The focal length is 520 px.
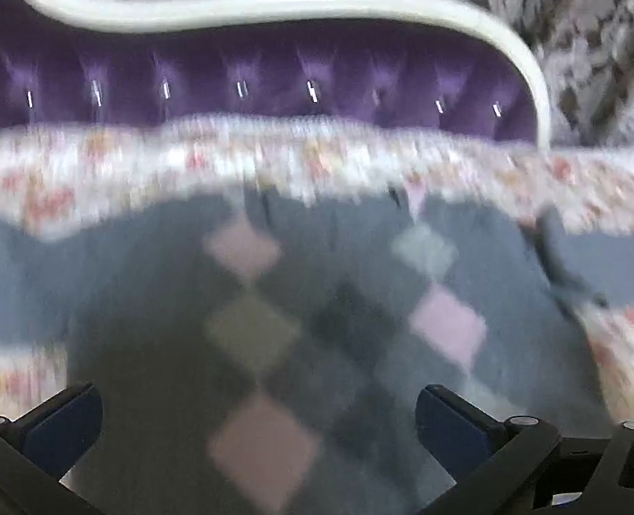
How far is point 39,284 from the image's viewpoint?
325 mm

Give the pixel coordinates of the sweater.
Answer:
(302, 334)

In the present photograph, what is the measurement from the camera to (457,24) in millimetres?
646

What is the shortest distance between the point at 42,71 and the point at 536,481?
660 millimetres

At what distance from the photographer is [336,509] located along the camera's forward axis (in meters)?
0.235

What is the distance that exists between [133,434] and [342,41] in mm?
534

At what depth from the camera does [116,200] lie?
45.6 cm

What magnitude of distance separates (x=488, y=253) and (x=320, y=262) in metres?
0.158

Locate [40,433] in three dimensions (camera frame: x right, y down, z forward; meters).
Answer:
(-0.058, 0.037, 0.094)

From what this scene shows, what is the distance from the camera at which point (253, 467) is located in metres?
0.252

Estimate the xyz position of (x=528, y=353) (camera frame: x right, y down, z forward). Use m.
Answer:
(0.156, 0.069, 0.352)

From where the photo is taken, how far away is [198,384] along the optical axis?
293mm

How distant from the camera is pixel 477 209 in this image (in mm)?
505

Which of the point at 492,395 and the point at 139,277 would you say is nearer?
the point at 492,395

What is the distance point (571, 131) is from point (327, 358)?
27.49 inches

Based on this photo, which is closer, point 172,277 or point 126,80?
point 172,277

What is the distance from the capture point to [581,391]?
329mm

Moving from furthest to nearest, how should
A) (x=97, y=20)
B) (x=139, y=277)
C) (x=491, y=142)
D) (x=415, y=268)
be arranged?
(x=491, y=142) > (x=97, y=20) > (x=415, y=268) > (x=139, y=277)
